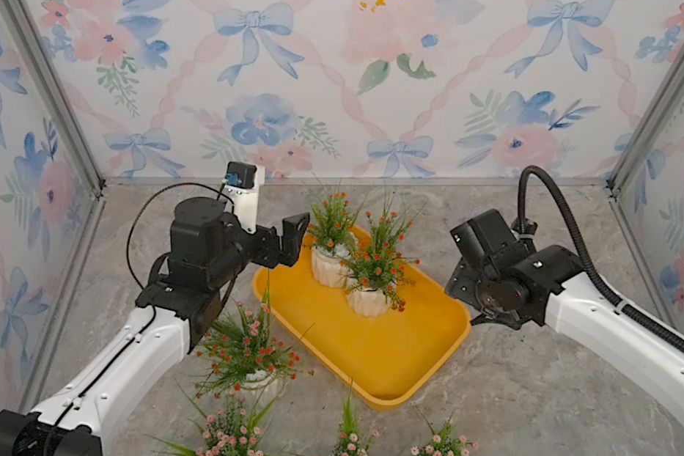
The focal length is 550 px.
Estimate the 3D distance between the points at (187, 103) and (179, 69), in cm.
7.6
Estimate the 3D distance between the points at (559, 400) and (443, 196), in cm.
48.4
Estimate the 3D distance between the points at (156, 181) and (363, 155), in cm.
47.3
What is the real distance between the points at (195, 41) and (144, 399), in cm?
71.9
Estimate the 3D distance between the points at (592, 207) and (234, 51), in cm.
81.6
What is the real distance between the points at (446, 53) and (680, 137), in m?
0.489
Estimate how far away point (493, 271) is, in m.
0.650
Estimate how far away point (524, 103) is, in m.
1.113
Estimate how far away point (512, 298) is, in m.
0.604
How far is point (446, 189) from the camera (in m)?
1.221
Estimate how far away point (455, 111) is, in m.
1.130
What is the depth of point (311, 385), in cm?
93.0
